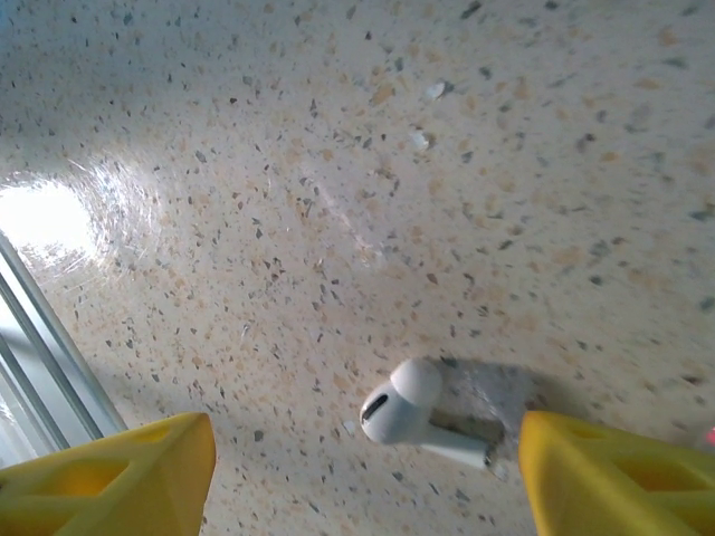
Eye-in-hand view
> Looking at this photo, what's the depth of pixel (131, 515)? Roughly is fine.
Approximately 0.06 metres.
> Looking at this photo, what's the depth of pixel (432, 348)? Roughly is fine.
Approximately 0.11 metres.
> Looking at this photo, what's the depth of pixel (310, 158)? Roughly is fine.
Approximately 0.11 metres.
